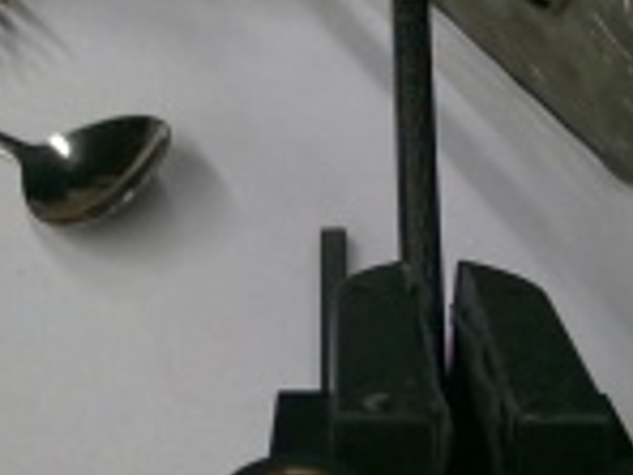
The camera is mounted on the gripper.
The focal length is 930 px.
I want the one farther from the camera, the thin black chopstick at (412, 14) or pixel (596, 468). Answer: The thin black chopstick at (412, 14) is further away.
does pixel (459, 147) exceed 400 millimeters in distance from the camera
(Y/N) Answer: N.
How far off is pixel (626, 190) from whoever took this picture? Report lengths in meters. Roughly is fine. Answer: Somewhere near 0.22 meters.
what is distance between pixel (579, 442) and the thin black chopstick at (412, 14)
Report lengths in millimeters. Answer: Just about 82 millimeters.
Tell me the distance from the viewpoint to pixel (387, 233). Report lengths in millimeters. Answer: Somewhere near 224 millimeters.
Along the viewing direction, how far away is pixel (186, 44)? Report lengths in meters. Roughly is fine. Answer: About 0.27 meters.
